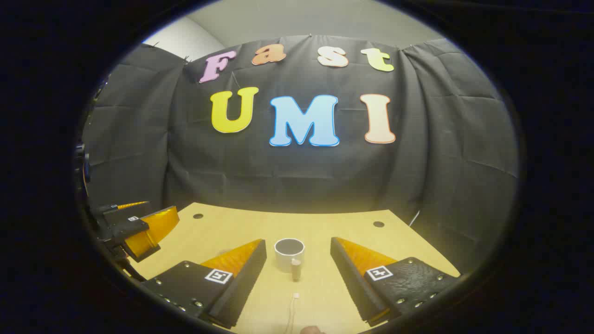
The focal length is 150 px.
- Which object, point (380,195) or point (194,222), has more distance to the camera?
- Point (380,195).
- Where in the image can you see the black cloth wall? If it isn't there, say "skip".
- (297,171)
- Depth to point (276,174), please. Report lengths in cm.
- 75.7 centimetres.
